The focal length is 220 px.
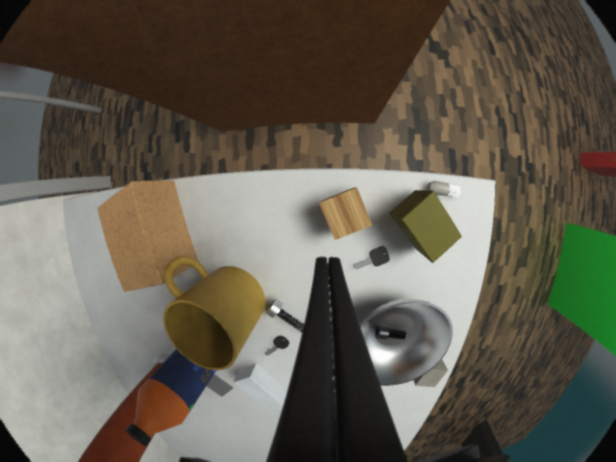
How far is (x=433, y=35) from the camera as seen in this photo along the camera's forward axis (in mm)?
876

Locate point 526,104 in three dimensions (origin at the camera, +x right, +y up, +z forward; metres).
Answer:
(1.559, 0.901, 0.852)

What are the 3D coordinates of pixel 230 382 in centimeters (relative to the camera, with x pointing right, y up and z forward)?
(-13.6, -26.6, 31.4)

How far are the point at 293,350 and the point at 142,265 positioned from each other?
0.727 ft

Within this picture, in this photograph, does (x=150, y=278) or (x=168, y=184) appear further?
(x=168, y=184)

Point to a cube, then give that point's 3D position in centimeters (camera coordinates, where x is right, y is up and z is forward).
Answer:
(346, 213), at (3.4, 1.6, 20.0)

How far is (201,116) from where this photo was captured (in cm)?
85.8

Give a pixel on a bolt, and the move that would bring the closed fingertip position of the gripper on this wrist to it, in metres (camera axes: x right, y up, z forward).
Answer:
(283, 315), offset (-0.040, -0.084, 0.132)

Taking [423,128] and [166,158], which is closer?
[423,128]

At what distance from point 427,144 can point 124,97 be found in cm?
229.4

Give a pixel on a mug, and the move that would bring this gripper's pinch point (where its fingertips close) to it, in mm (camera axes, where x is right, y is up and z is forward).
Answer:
[223, 302], offset (-89, -50, 70)

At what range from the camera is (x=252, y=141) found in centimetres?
116.1

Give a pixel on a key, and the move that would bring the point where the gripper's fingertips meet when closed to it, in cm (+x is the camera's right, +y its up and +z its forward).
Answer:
[374,258], offset (6.3, -1.3, 11.7)

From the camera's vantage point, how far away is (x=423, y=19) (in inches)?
10.02

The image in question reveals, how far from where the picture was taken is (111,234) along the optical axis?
0.197 meters

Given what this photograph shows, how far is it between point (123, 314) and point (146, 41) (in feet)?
1.912

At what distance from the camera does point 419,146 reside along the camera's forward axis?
1056 millimetres

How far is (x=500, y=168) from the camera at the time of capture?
3.267 feet

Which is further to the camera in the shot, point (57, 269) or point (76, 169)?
point (76, 169)

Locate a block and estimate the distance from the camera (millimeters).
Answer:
(426, 223), 180 millimeters

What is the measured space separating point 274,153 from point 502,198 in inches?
56.50

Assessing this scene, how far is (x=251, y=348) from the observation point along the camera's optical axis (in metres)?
0.289

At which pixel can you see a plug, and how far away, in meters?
(444, 189), 0.205 meters
